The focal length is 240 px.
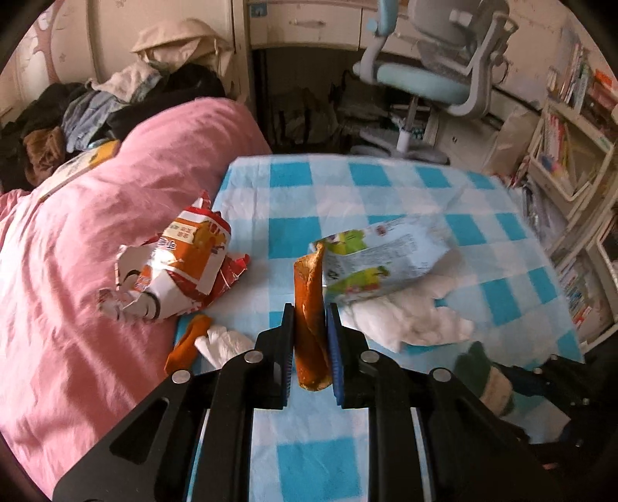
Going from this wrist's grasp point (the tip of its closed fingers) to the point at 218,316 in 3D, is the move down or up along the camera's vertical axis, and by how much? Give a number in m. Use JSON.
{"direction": "down", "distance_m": 0.021}

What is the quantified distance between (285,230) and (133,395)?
216 mm

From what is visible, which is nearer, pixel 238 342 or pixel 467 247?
pixel 238 342

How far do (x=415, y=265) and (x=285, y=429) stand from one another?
16.8cm

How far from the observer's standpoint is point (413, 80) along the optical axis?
0.483 m

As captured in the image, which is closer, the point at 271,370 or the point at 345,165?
the point at 271,370

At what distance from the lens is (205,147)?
12.64 inches

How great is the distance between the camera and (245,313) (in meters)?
0.191

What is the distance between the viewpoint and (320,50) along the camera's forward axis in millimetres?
982

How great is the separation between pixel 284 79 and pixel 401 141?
2.726ft

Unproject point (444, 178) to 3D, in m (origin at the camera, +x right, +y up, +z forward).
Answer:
(0.222, 0.118, 0.328)

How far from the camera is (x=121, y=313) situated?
0.444 feet

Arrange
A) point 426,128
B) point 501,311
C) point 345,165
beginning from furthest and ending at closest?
1. point 426,128
2. point 345,165
3. point 501,311

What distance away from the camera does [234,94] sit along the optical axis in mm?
675

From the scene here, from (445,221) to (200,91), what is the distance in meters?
0.624

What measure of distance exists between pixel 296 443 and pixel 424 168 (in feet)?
1.319

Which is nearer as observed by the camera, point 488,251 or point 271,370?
point 271,370

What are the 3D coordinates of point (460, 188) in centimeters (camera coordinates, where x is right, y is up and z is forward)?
(24.4, 10.0, 31.5)

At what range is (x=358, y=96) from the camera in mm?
1131

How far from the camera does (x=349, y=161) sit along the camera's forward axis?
33.7cm

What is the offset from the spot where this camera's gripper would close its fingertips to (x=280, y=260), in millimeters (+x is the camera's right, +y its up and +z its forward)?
(-25, 26, 97)

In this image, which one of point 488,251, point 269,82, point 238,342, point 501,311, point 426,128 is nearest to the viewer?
point 238,342

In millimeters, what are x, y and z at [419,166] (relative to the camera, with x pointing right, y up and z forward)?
(185, 140, 344)

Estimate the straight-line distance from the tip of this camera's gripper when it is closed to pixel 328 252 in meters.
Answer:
0.069

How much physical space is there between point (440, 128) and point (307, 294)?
1176 millimetres

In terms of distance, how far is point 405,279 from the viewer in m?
0.183

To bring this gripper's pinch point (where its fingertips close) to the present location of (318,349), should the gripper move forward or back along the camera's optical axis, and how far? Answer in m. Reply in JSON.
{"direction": "back", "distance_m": 0.024}
